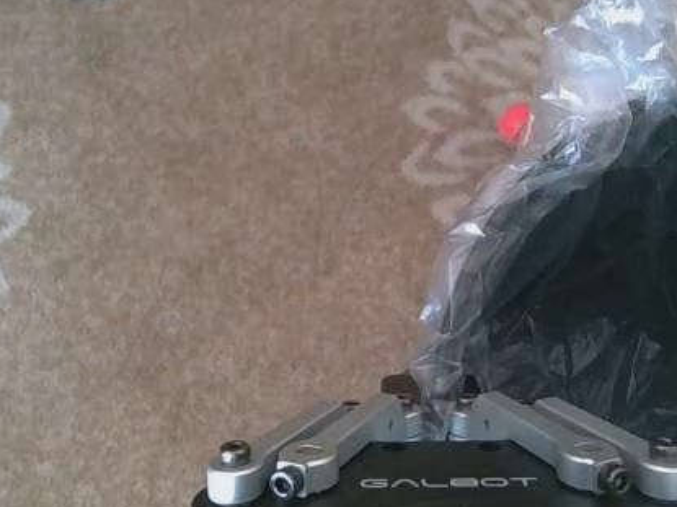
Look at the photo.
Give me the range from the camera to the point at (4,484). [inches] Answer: 17.9in
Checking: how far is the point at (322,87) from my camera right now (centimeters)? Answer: 56.1cm
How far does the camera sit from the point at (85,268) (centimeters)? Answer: 50.7cm
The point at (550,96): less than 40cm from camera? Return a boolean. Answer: true
